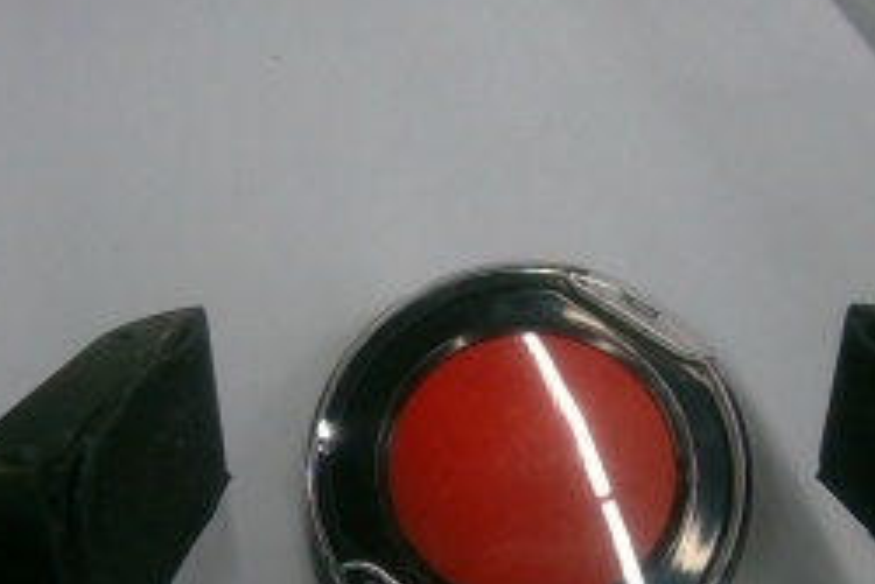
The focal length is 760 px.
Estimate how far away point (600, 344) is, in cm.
11.5
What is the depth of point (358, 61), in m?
0.149
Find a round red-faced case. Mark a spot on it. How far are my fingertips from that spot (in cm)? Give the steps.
Where the fingertips would meet: pixel (527, 407), depth ≈ 11.2 cm
Round red-faced case: pixel (526, 442), depth ≈ 11.0 cm
Ahead = object depth - fingertip depth = 11.0 - 11.2 = -0.2 cm
Right of the fingertips ≈ 0.0 cm
Down from the fingertips ≈ 0.5 cm
Total distance = √(ahead² + right² + down²) = √((-0.2)² + 0.0² + 0.5²) = 0.5 cm
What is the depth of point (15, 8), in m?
0.161
